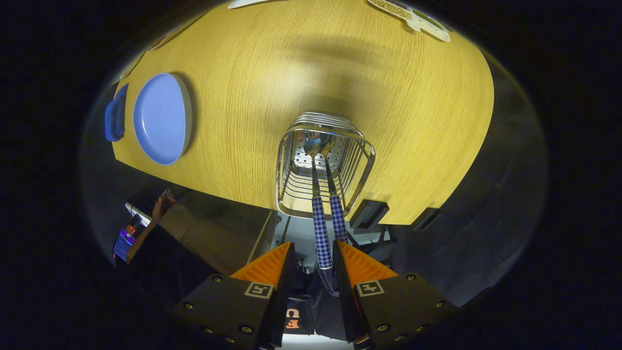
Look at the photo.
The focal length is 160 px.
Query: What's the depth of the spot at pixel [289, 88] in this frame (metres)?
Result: The camera is 0.168 m from the spot at pixel [289, 88].
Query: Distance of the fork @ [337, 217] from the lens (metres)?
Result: Estimated at 0.156 m.
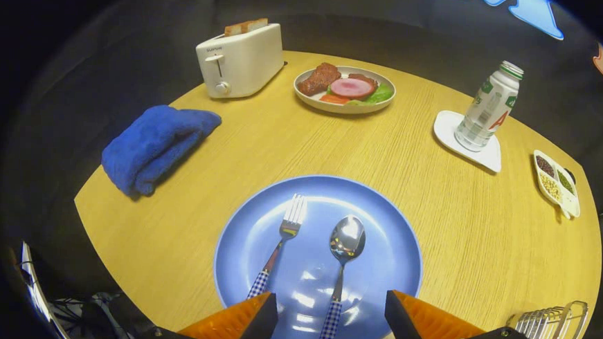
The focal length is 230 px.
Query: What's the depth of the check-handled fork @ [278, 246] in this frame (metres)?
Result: The camera is 0.222 m from the check-handled fork @ [278, 246].
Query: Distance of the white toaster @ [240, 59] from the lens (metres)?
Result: Estimated at 0.378 m.
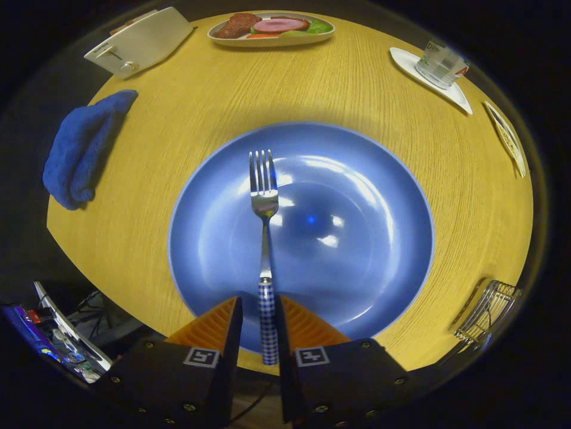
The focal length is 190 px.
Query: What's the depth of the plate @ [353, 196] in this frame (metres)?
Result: The camera is 0.145 m from the plate @ [353, 196].
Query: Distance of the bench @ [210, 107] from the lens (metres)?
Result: Estimated at 0.165 m.
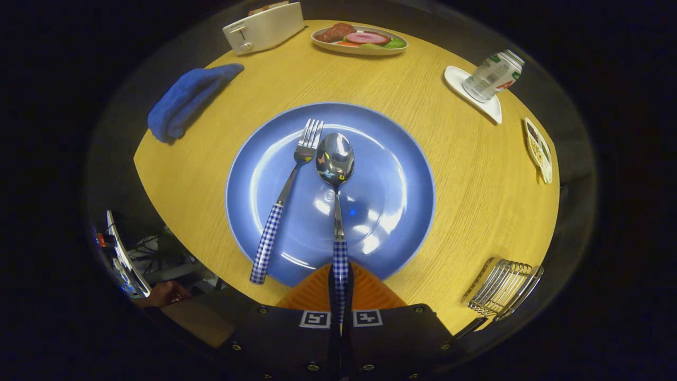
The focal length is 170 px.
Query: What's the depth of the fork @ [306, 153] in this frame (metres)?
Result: The camera is 0.169 m from the fork @ [306, 153].
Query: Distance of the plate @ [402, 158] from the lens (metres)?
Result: Estimated at 0.169 m.
